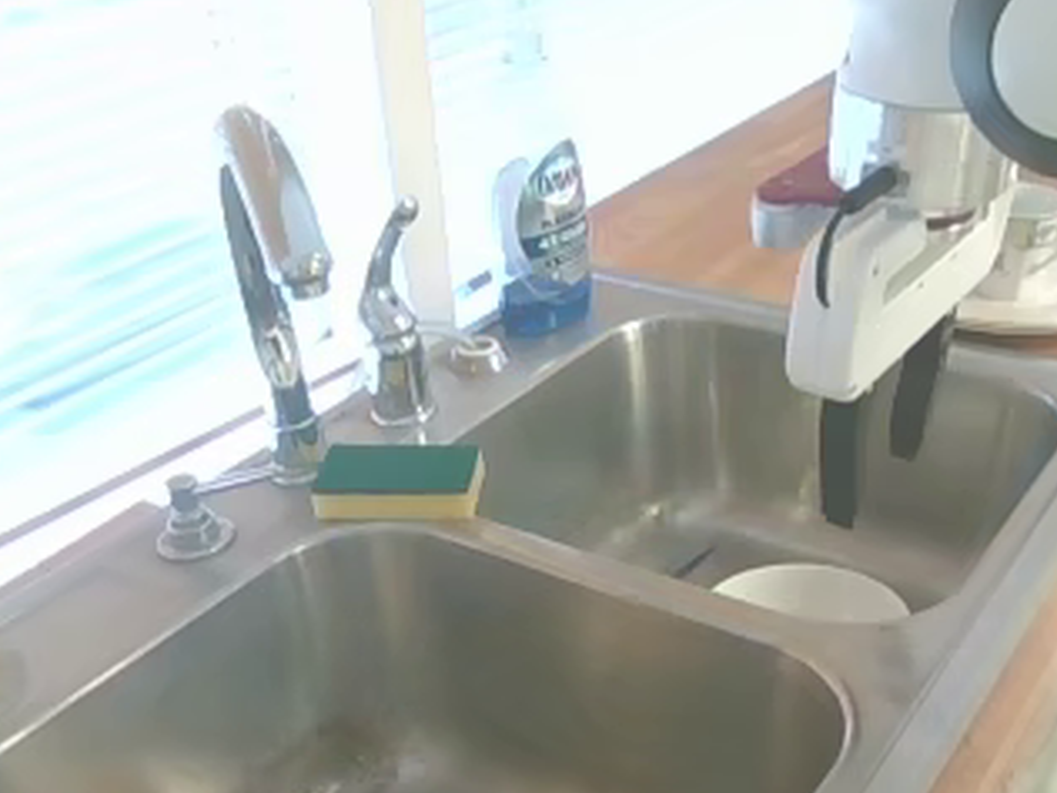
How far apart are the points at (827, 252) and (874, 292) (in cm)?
3.6
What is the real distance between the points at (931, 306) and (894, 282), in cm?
5.7
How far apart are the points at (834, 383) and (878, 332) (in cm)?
3.5
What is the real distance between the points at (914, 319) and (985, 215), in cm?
9.7
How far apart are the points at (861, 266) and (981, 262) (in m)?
0.171
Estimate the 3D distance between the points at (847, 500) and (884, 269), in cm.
14.3
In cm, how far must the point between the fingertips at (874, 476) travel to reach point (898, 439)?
4.0
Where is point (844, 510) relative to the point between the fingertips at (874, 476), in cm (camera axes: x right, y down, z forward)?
-2.3, 2.0, -3.8
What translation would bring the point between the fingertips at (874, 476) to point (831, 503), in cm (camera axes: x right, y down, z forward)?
-3.0, 1.6, -3.5
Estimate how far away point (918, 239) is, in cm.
63.8
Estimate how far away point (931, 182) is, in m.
0.615
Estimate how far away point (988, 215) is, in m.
0.722
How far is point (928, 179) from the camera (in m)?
0.614
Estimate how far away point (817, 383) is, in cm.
62.5
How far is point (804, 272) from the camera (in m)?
0.609
